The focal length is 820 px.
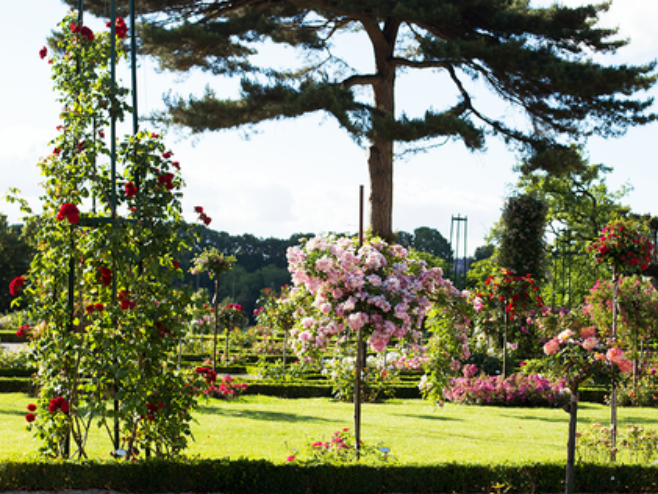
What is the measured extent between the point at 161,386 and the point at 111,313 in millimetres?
693

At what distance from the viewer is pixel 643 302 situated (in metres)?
16.2

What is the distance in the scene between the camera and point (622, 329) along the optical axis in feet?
55.7

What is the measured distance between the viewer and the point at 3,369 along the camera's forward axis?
1403 centimetres

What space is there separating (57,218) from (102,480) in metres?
2.06

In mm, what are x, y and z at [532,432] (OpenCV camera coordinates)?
(2408, 2194, 9603)

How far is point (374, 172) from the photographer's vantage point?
1532 centimetres

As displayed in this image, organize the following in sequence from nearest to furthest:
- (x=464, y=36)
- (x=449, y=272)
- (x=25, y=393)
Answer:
(x=25, y=393) → (x=464, y=36) → (x=449, y=272)

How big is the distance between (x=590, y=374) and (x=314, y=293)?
321 cm

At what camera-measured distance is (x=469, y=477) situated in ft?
21.4

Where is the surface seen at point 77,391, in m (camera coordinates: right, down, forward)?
(-1.96, 1.13, 6.47)

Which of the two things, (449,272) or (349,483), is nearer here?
(349,483)

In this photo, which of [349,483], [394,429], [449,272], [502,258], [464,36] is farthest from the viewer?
[449,272]

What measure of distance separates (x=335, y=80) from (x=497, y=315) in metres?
5.39

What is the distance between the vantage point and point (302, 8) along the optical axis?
1511 centimetres

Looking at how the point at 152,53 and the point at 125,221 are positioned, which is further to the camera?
the point at 152,53

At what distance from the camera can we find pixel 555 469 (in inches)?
260

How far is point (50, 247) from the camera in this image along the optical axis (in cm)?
664

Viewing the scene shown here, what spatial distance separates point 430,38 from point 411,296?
8100 mm

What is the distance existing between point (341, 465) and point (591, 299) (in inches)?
503

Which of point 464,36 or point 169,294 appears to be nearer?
point 169,294

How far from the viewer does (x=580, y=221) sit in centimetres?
3208

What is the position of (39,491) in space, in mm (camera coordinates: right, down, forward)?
(-2156, 1827, 6163)
